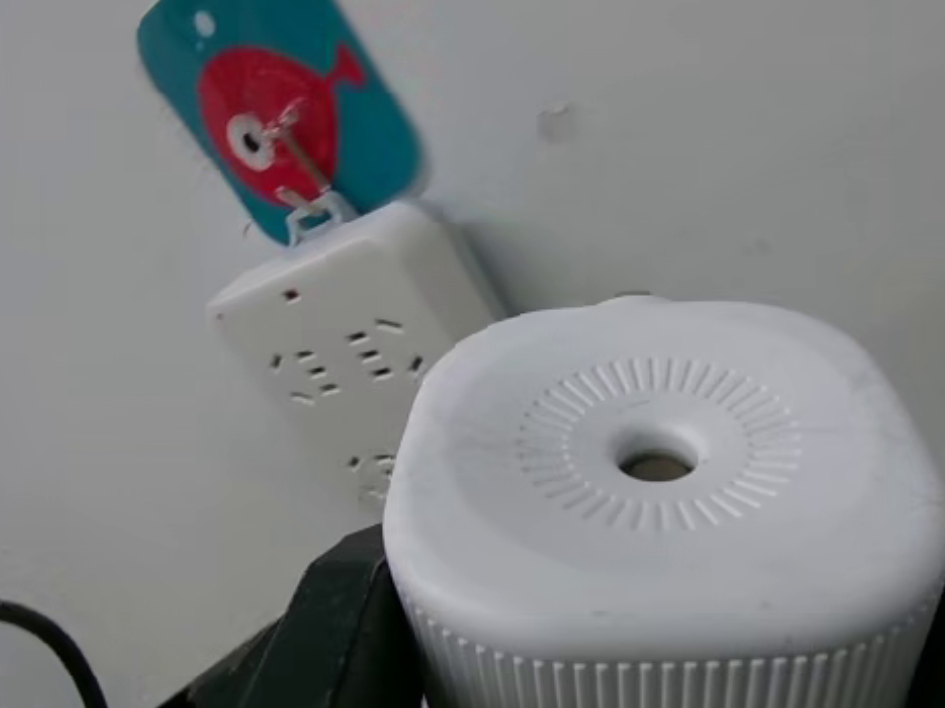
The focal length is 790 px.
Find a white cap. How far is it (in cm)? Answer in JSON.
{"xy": [672, 662], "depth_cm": 6.6}
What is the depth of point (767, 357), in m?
0.096
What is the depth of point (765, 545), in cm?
7.1
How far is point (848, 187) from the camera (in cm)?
18.2
